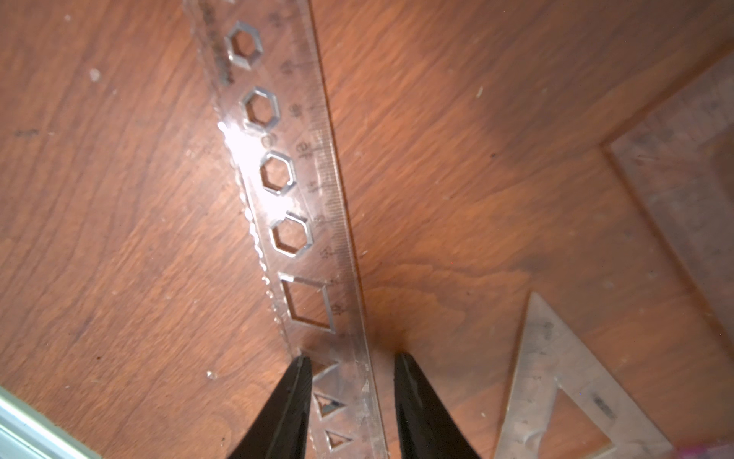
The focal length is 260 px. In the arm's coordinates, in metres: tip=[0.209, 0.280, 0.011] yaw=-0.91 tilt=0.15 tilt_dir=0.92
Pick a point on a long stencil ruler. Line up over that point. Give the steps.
Long stencil ruler: pixel (256, 37)
Where the gripper would land: (359, 368)
Offset right in the picture ≈ -0.028 m
Offset up in the picture ≈ 0.101 m
Picture right, in the arm's axes = (cos(yaw), sin(yaw)) = (cos(-0.91), sin(-0.91)) = (0.614, -0.790)
Picture up, in the arm's axes = (-sin(yaw), cos(yaw)) = (0.790, 0.614)
Move = offset right × picture right + offset up × picture up = -0.028 × (0.614, -0.790) + 0.101 × (0.790, 0.614) = (0.063, 0.084) m
Target = tip + move = (0.209, 0.280) + (0.063, 0.084) = (0.272, 0.364) m
Length of the move = √(0.063² + 0.084²) = 0.105 m
Lined up to begin with (within 0.02 m)? 0.105 ≥ 0.02, so no
